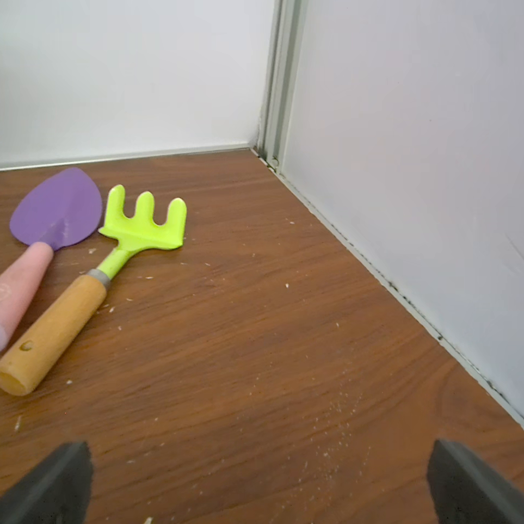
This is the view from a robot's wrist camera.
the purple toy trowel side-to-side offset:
7 in to the left.
